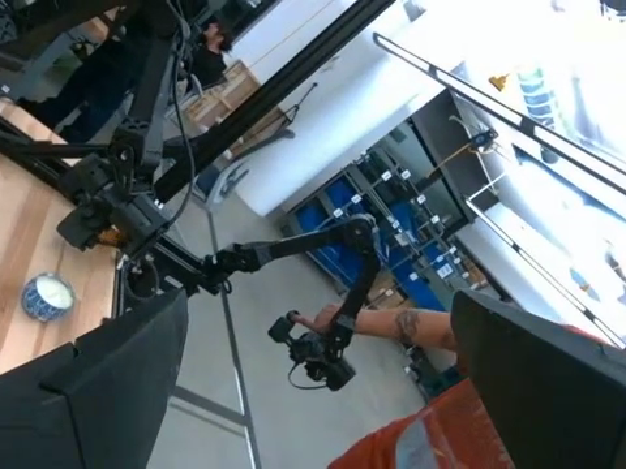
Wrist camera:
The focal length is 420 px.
How much greater is the camera distance to the point at <249, 25> than to the point at <274, 434>?
About 100 centimeters.

How much greater is the camera distance to the point at <535, 48> than to the point at <219, 378>?
About 60 centimeters.

How much greater is the camera distance to the point at <25, 147> than to the point at <180, 340>?
About 55 centimeters.

How far is the point at <454, 248> from me, looking through this camera?
About 448 centimeters.

Between the point at <274, 434> and the point at <219, 378>, what's the distance?
About 43 centimeters.

How distant is the point at <25, 147> from the point at <454, 248>?
About 429 centimeters.

